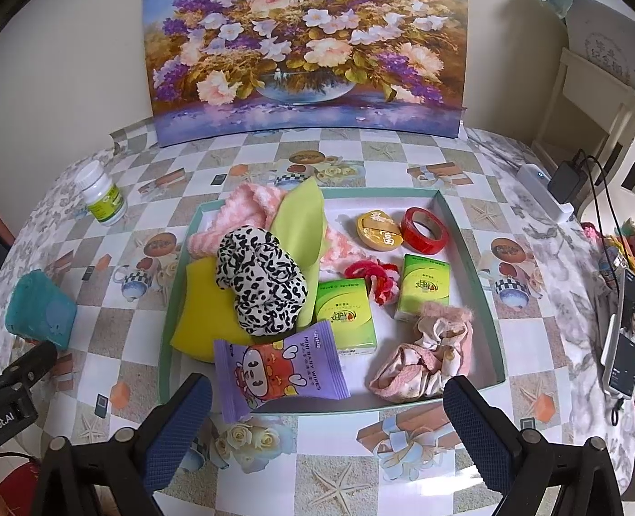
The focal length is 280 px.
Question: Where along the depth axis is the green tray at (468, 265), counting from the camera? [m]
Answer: 0.251 m.

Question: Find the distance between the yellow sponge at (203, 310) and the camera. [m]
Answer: Roughly 0.218 m.

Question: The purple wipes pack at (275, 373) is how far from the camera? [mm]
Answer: Close to 172 mm.

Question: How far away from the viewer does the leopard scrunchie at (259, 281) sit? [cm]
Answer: Looks like 19.7 cm.

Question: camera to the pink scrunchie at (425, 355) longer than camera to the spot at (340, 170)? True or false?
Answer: False

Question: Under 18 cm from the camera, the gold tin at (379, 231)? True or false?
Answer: False

